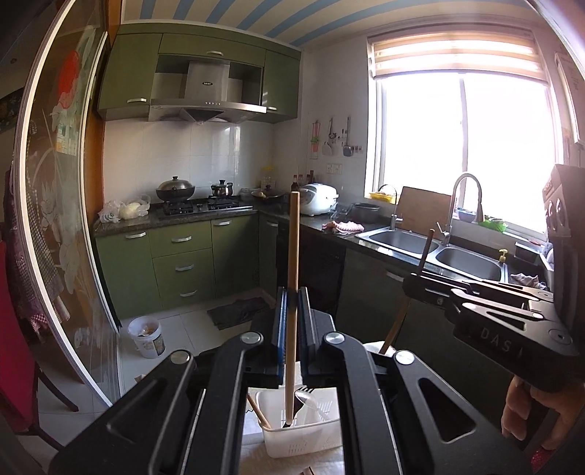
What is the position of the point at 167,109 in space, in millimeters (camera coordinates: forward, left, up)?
(1273, 909, 956)

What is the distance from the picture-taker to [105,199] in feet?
4.62

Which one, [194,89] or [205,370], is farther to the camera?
[194,89]

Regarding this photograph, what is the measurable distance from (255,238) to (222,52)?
1.62m

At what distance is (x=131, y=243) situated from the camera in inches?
48.28

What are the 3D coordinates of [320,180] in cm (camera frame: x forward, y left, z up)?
(190.9, -25.7, 51.3)

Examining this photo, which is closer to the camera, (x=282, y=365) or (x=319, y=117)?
(x=282, y=365)

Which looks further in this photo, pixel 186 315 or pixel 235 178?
pixel 235 178

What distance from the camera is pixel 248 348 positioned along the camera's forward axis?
0.07m

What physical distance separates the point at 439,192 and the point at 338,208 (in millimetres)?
757

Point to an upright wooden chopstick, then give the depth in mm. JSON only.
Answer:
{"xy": [293, 278], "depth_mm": 129}

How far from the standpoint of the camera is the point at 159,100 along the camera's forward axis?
1128 millimetres

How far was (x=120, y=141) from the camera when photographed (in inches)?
53.60

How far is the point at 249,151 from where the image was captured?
7.002 ft

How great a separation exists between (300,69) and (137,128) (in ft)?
5.27

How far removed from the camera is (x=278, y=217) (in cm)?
154.0

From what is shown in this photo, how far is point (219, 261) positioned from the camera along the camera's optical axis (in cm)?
168.1

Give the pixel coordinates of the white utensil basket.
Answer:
[293, 439]

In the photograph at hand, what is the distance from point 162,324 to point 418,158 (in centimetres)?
222.9
